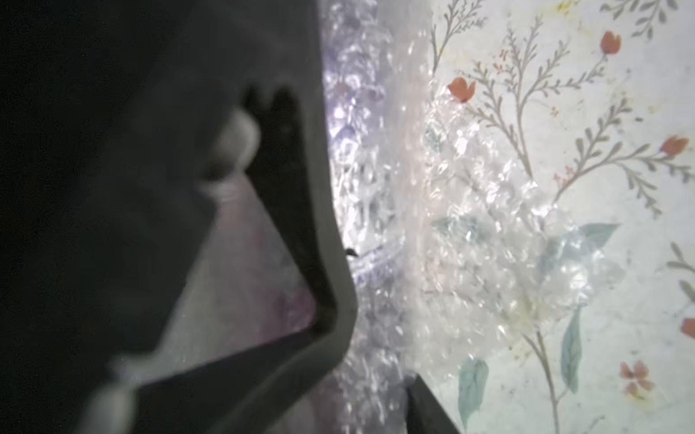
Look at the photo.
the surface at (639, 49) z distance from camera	120 mm
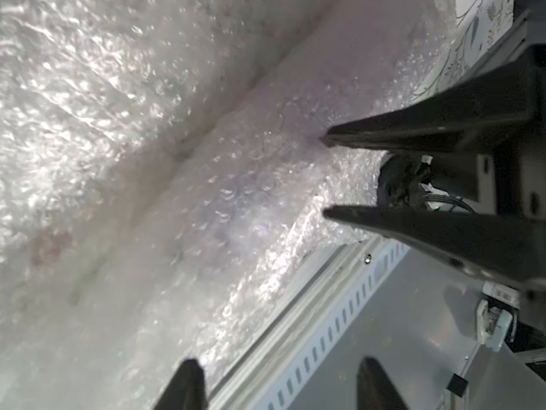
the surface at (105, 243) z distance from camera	211 mm
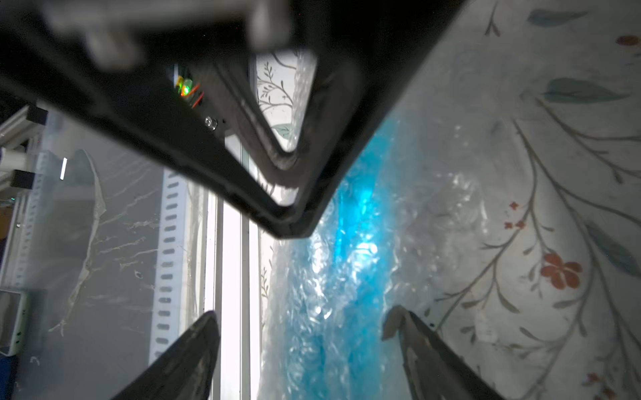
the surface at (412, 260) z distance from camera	138 mm
